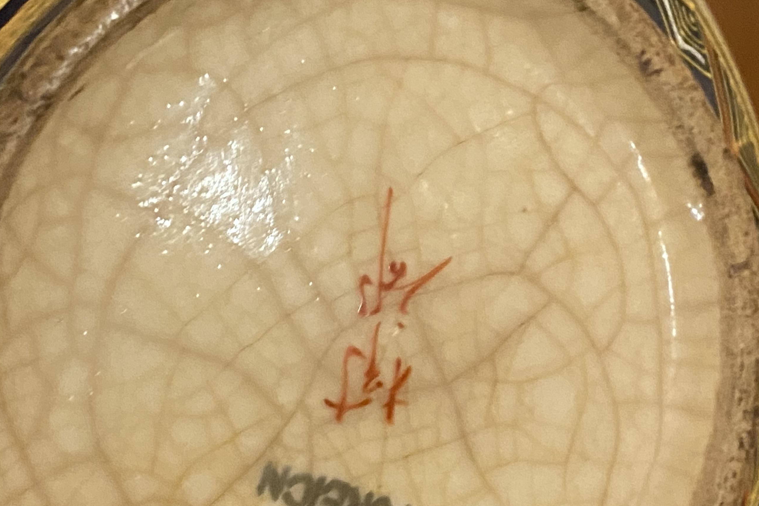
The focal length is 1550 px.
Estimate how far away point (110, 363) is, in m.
0.134
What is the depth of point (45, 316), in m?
0.132
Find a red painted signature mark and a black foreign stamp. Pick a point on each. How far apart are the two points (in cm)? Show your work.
Red painted signature mark: pixel (373, 350), depth ~ 14.3 cm
Black foreign stamp: pixel (334, 502), depth ~ 14.1 cm
Gap across the image ~ 1.4 cm
Depth gap = 14.3 - 14.1 = 0.2 cm
Total distance = sqrt(gap across the image**2 + depth gap**2) = sqrt(1.4**2 + 0.2**2) = 1.4 cm
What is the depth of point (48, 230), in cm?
13.1
